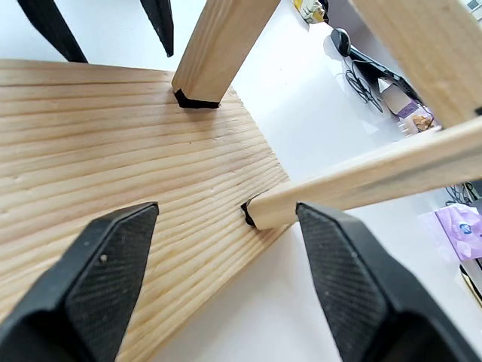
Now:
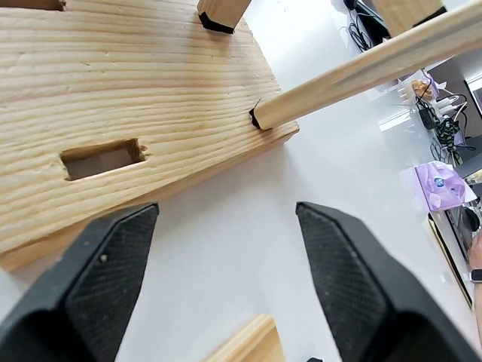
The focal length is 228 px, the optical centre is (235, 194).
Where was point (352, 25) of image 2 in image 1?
[348, 72]
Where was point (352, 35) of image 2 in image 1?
[349, 81]
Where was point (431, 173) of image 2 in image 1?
[454, 218]
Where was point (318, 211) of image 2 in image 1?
on the gripper
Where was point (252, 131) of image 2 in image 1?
[246, 234]
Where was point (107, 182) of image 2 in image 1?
out of view
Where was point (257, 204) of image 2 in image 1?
[260, 331]
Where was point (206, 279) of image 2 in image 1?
out of view
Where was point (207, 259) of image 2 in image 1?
out of view
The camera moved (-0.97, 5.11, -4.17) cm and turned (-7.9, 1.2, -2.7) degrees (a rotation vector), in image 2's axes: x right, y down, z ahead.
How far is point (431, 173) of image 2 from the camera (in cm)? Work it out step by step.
Match in image 1: (454, 218)
Lens distortion: small
With the camera's turn undone = (454, 218) rotated by (7.9, -1.2, 2.7) degrees = (443, 196)
Parallax in y = 196 - 173 = 23 px
Pixels from centre = 196 - 194 = 2 px
Depth = (focal length * move down - pixels from centre * move ahead) / parallax = (228 * 5.11 - 2 * (-4.17)) / 23 = (1165.08 - (-8.34)) / 23 = 1173.42 / 23 = 51.0 cm
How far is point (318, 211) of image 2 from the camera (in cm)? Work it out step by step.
Match in image 1: it moves with the camera, so can't triangulate
Depth by eye: about 8.3 cm
